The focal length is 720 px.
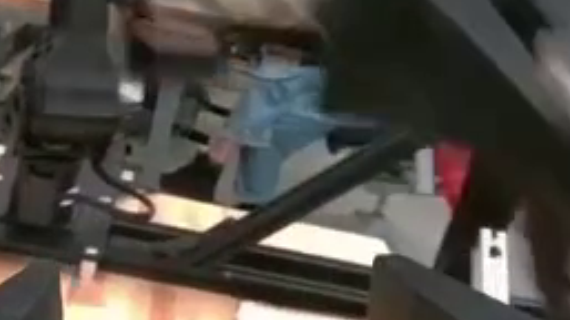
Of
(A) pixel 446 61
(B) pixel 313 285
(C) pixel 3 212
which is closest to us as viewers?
(A) pixel 446 61

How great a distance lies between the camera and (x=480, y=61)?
0.556 ft

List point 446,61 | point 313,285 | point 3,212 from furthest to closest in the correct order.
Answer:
point 313,285 → point 3,212 → point 446,61

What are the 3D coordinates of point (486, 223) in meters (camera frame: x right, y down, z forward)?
(0.163, 0.053, 0.638)

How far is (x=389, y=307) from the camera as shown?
0.10 m

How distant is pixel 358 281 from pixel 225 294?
130 millimetres

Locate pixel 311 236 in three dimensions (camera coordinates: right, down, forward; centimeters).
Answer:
(2.4, 8.1, 77.8)

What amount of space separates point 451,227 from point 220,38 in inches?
19.18

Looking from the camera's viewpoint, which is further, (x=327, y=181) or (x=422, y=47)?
(x=327, y=181)

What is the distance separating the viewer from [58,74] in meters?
0.53

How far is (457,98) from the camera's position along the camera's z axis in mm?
176

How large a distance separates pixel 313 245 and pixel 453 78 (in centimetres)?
58.1

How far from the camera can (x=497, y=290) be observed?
2.044 feet

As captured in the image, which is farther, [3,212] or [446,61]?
[3,212]

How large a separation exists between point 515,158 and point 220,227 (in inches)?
18.97

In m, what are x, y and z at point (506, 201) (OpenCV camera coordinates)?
(0.177, 0.034, 0.635)

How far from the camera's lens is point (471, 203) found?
0.64 meters

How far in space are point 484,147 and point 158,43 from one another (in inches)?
3.70

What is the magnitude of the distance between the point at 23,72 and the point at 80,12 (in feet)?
0.23

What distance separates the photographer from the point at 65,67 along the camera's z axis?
531 mm

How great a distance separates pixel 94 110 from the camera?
21.58 inches

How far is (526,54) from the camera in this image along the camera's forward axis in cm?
16.8
